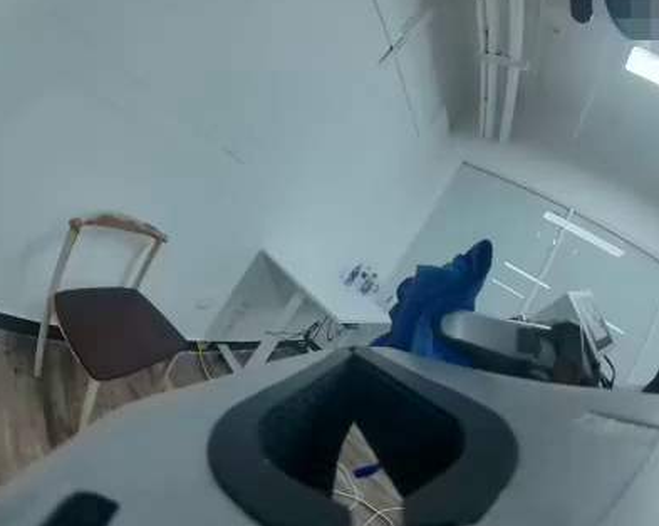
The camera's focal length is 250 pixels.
<question>I'm trying to figure out how much farther back pixel (x=391, y=141) is than pixel (x=200, y=37). Any idea?
A. 2.0 meters
B. 0.6 meters
C. 1.1 meters
D. 0.3 meters</question>
<answer>C</answer>
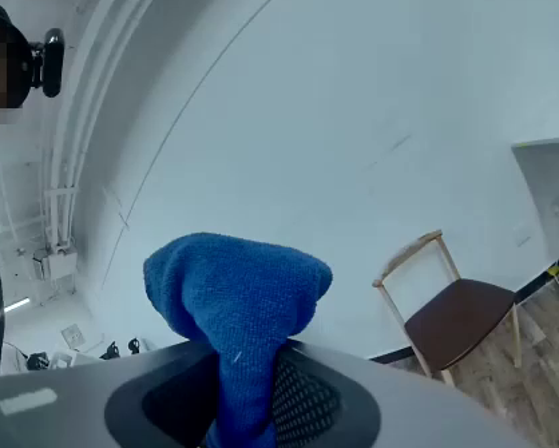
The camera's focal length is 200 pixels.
<question>I'm trying to figure out how much farther back pixel (x=114, y=326) is than pixel (x=189, y=96). Any idea?
A. 1.7 meters
B. 3.5 meters</question>
<answer>A</answer>
